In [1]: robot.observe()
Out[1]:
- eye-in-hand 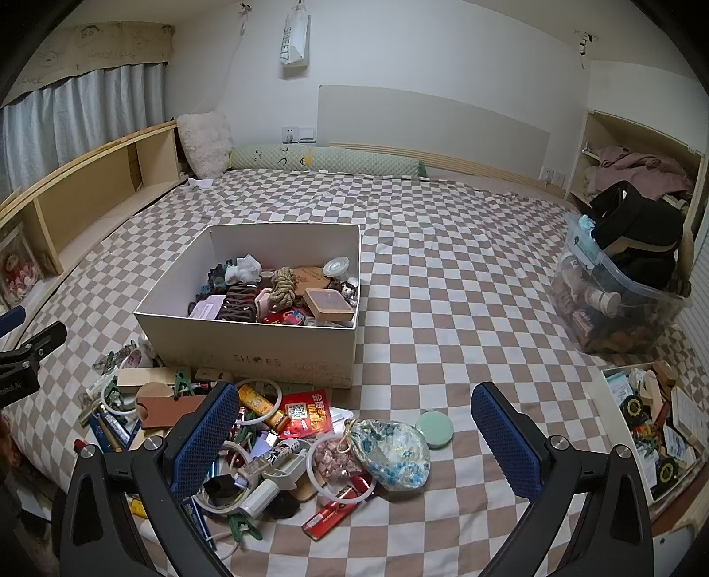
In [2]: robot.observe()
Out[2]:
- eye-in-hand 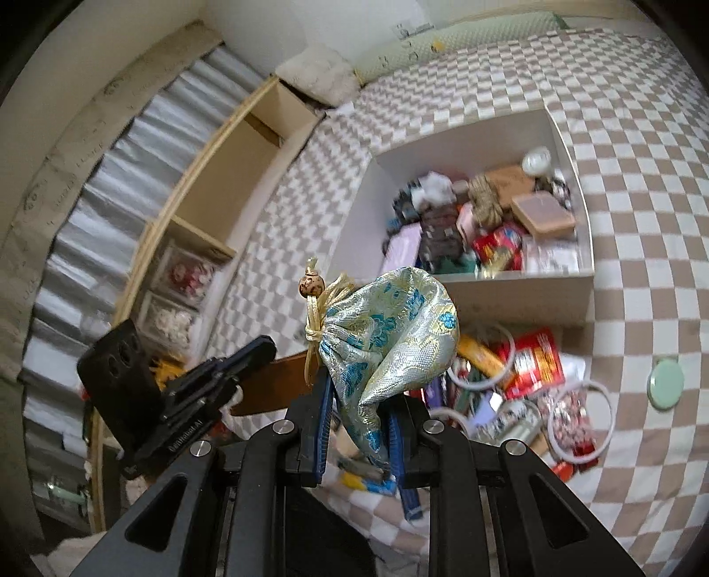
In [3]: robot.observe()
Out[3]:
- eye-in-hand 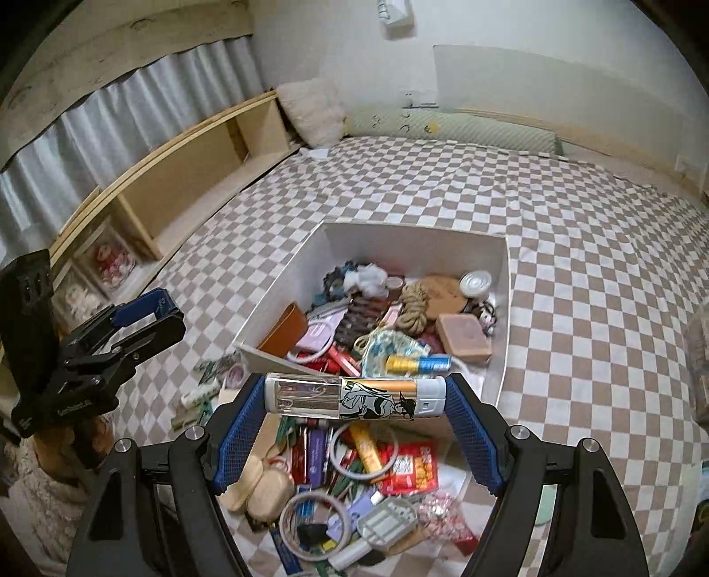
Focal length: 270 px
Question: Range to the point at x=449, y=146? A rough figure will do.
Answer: 33 in

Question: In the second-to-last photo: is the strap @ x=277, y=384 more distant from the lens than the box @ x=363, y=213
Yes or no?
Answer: no

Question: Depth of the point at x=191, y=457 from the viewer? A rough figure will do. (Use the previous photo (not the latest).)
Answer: 2 in

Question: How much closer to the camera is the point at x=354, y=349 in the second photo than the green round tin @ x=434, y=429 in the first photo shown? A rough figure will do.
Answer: 8 in

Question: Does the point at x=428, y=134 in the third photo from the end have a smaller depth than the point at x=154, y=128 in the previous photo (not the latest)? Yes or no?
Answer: no

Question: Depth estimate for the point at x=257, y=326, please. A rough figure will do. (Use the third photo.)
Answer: 14 in

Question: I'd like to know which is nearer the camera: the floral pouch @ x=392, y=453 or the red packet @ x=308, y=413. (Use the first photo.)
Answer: the floral pouch

